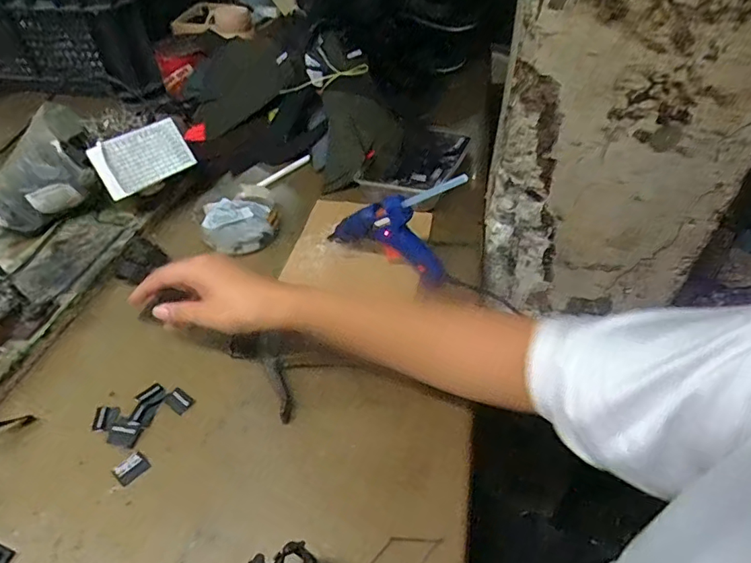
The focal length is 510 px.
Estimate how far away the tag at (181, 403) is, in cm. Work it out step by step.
Opposite edges: (168, 392), (187, 410)
Actual size ≈ 2.4 cm
Apparent size = √((187 - 168)² + (410 - 392)²) = 26 px
Depth = focal length · actual size / apparent size = 510 · 2.4 / 26 = 47.1 cm
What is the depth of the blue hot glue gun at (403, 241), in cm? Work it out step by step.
Opposite edges: (328, 238), (468, 176)
Actual size ≈ 16.4 cm
Apparent size = √((468 - 328)² + (238 - 176)²) = 153 px
Depth = focal length · actual size / apparent size = 510 · 16.4 / 153 = 54.7 cm
